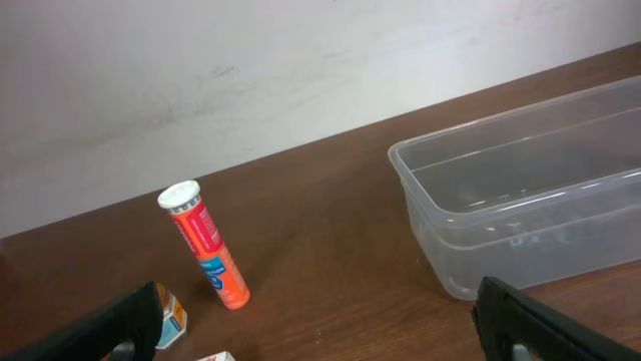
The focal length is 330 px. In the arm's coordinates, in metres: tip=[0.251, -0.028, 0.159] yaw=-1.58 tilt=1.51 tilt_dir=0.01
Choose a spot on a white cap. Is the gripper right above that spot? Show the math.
White cap: at (179, 195)
Where the gripper would land: below the image
Error right in the image: about -0.125 m
Error up in the image: about 0.155 m
Image right, in the arm's axes = (cos(yaw), sin(yaw)) = (cos(-1.58), sin(-1.58)) = (-0.009, -1.000)
Image up, in the arm's axes = (-sin(yaw), cos(yaw)) = (1.000, -0.009)
Move = error right * image right + error up * image up = -0.125 * (-0.009, -1.000) + 0.155 * (1.000, -0.009) = (0.156, 0.124) m
Goal = tip + move = (0.251, -0.028) + (0.156, 0.124) = (0.407, 0.096) m
Distance to move = sqrt(0.156^2 + 0.124^2) = 0.199 m
Lined up (within 0.02 m)? 0.199 >= 0.02, so no
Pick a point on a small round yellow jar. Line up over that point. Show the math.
Small round yellow jar: at (171, 313)
Where the gripper would land: below the image
Error right in the image: about -0.173 m
Error up in the image: about 0.129 m
Image right, in the arm's axes = (cos(yaw), sin(yaw)) = (cos(-1.58), sin(-1.58)) = (-0.009, -1.000)
Image up, in the arm's axes = (-sin(yaw), cos(yaw)) = (1.000, -0.009)
Move = error right * image right + error up * image up = -0.173 * (-0.009, -1.000) + 0.129 * (1.000, -0.009) = (0.131, 0.172) m
Goal = tip + move = (0.251, -0.028) + (0.131, 0.172) = (0.382, 0.144) m
Distance to move = sqrt(0.131^2 + 0.172^2) = 0.216 m
Lined up before moving (within 0.02 m)? 0.216 >= 0.02, so no
